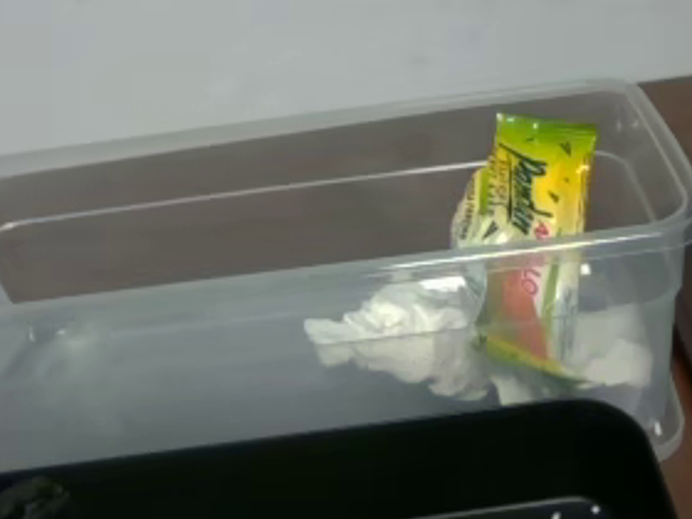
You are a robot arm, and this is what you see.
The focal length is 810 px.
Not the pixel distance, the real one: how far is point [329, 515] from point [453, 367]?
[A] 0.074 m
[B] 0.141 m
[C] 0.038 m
[A]
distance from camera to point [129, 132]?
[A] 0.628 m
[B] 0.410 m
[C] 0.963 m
[A]
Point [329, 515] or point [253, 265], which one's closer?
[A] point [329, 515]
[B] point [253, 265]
[A]
